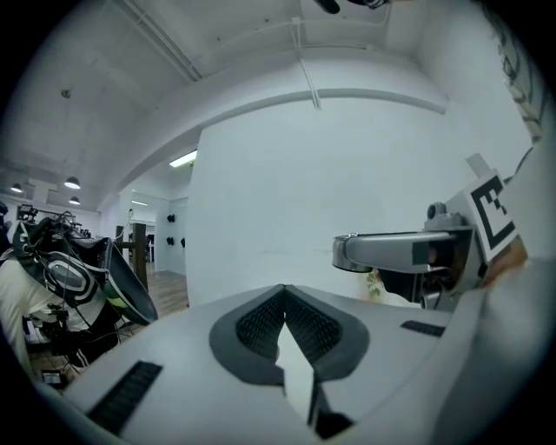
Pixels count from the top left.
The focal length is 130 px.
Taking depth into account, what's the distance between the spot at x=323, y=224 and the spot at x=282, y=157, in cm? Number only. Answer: 46.9
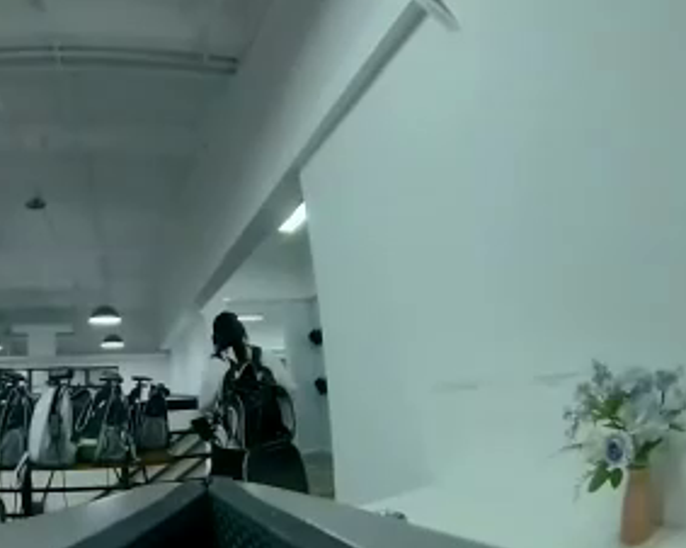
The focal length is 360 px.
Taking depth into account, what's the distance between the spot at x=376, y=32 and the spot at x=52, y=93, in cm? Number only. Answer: 281.7
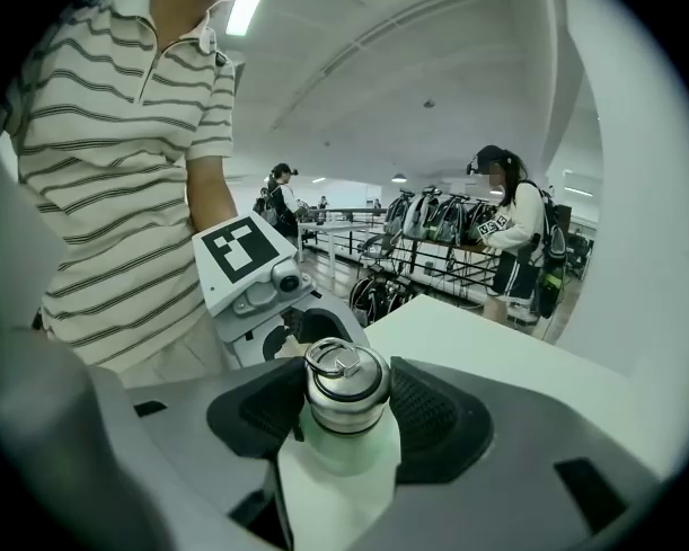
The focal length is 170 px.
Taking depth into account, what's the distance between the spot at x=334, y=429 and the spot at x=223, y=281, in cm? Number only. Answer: 13.4
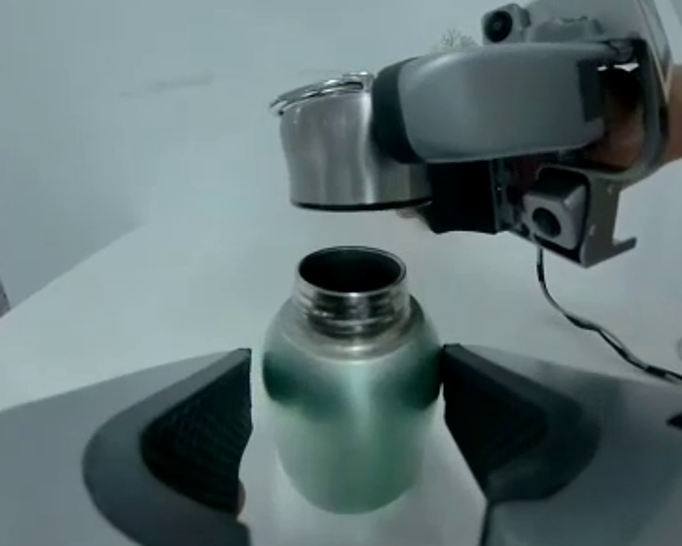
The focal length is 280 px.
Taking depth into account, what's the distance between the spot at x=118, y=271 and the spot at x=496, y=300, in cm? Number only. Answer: 50.9
